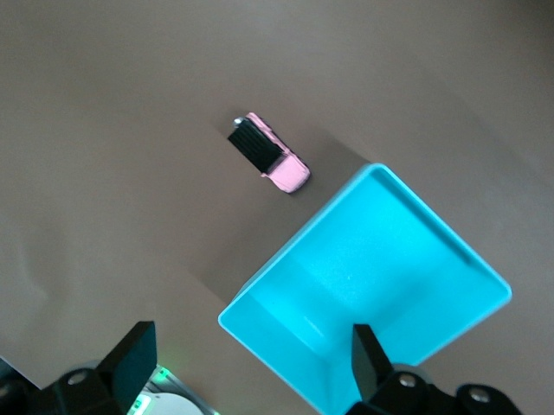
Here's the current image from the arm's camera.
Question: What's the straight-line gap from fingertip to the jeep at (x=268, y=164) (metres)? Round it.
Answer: 0.28

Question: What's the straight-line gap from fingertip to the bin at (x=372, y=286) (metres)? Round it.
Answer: 0.36

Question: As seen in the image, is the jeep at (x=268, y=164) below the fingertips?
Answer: no

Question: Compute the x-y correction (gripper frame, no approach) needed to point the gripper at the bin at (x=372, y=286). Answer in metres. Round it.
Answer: 0.15 right and 0.09 down

